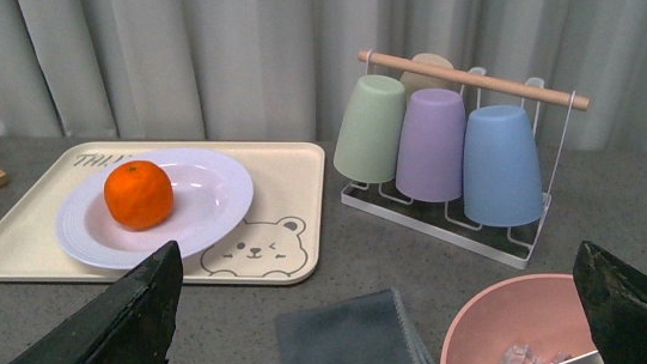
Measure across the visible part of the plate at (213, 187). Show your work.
Physical size: about 21.9 cm
Edge pixels: (57, 227), (252, 185)
Apparent size = sqrt((252 - 57)^2 + (227 - 185)^2) = 199 px
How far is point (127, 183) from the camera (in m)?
0.525
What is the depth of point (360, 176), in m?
0.544
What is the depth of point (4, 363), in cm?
41.4
